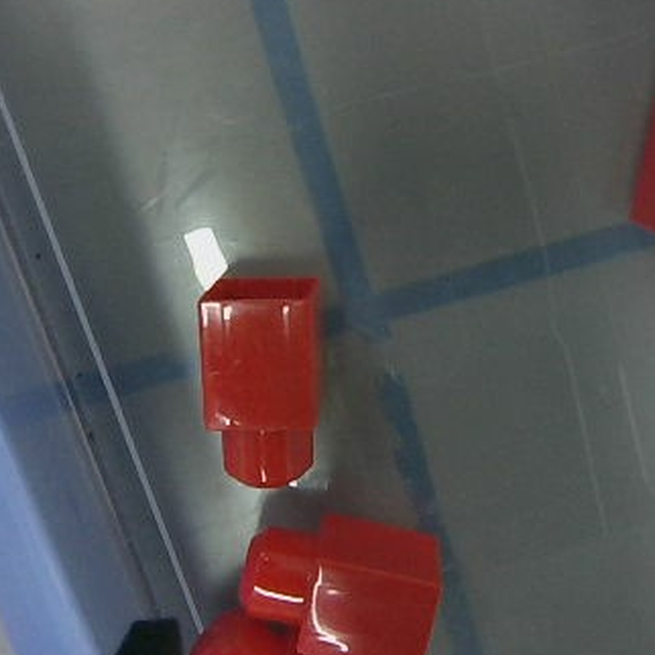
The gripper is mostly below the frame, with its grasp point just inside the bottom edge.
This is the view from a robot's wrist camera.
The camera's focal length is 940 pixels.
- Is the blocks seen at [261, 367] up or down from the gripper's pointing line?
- Up.
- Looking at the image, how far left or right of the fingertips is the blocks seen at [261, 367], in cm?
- Left: 4.7 centimeters.
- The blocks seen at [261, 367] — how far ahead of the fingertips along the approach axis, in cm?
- 9.5 centimeters.
